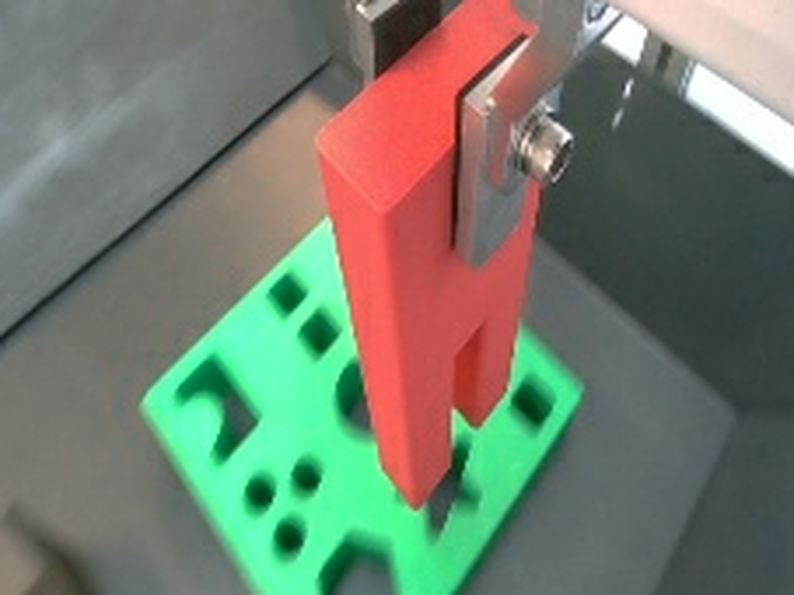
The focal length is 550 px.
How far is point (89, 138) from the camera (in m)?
0.501
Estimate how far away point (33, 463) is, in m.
0.425
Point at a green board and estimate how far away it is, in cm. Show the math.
Position in the image: (264, 421)
Edges: (182, 362), (478, 560)
Size in the image = √((478 - 182)² + (560 - 362)²) = 356 px
Physical size ≈ 24.0 cm
Depth = focal length × physical size / size in the image = 550 × 24.0 / 356 = 37.1 cm
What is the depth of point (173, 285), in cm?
49.8
